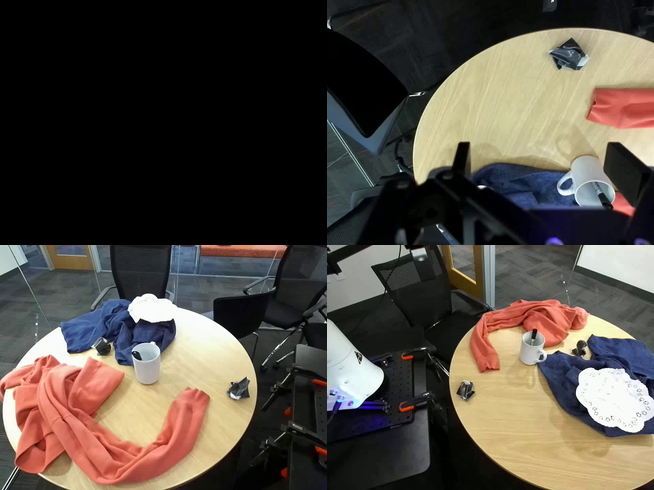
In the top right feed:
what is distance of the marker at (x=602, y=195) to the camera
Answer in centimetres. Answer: Approximately 60.2 cm.
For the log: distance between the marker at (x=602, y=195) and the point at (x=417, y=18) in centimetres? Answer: I get 126.9 cm.
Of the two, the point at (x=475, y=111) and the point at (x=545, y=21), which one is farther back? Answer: Probably the point at (x=545, y=21).
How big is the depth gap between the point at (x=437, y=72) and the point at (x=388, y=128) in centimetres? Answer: Roughly 40.3 cm farther from the camera.
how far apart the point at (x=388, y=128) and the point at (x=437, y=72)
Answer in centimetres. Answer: I get 53.2 cm.
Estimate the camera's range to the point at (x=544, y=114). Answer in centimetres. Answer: 65.3 cm, roughly.
